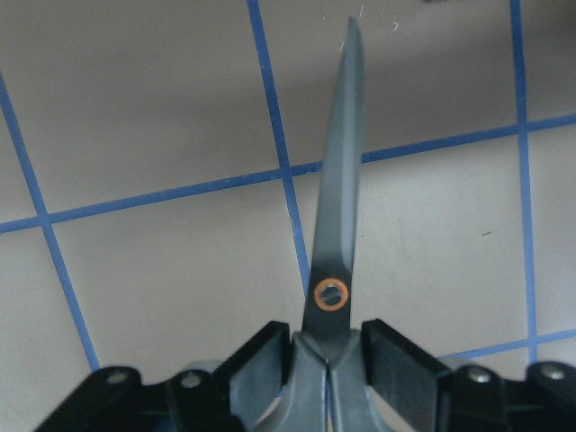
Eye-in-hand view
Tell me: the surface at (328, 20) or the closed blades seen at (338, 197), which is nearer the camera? The closed blades seen at (338, 197).
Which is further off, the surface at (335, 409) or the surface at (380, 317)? The surface at (380, 317).
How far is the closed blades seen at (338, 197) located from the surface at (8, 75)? Approximately 38.4 centimeters.
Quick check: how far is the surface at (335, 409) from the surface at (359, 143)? Approximately 8.0 centimeters.
